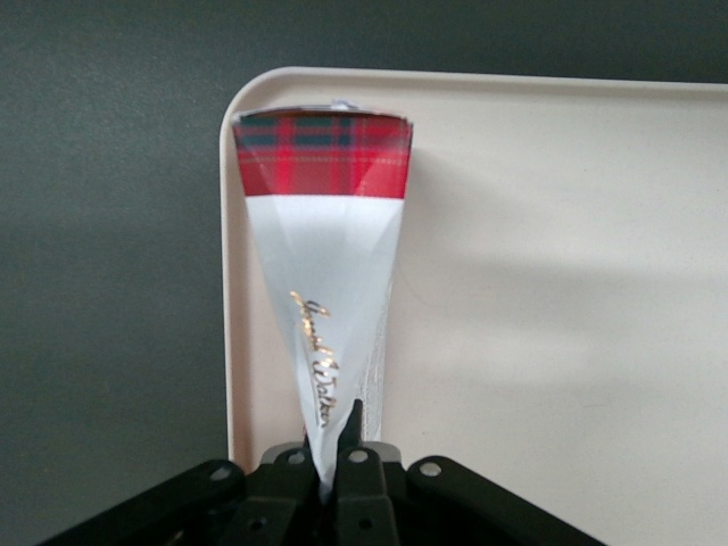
Point (584, 261) and the red cookie box located at (325, 284) sit about 16.1 centimetres from each other.
The range from the camera to the red cookie box located at (325, 284) is 11.7 centimetres.
Point (134, 80) is at a depth of 20.5 centimetres.
From point (440, 99) to point (30, 49) it is 19.1 centimetres.
The camera sees point (440, 99) at a depth of 20.8 centimetres.
distance from point (134, 80) to point (207, 27) is roughly 4.2 centimetres
In this image, the depth of point (584, 261) is roughly 22.3 centimetres.
